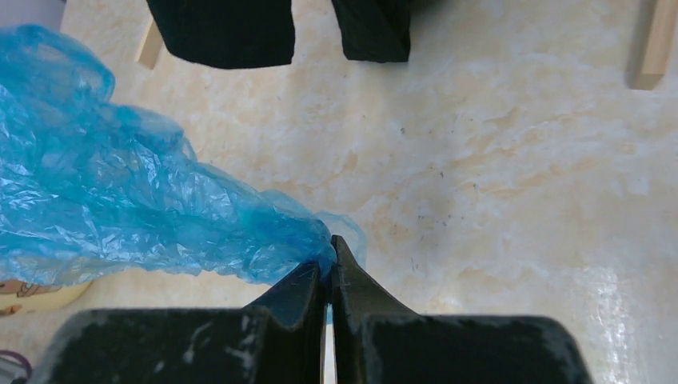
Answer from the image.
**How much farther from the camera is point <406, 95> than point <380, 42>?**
Around 6.3 centimetres.

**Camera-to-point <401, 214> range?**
Around 30.5 centimetres.

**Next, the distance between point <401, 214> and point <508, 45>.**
Around 17.2 centimetres.

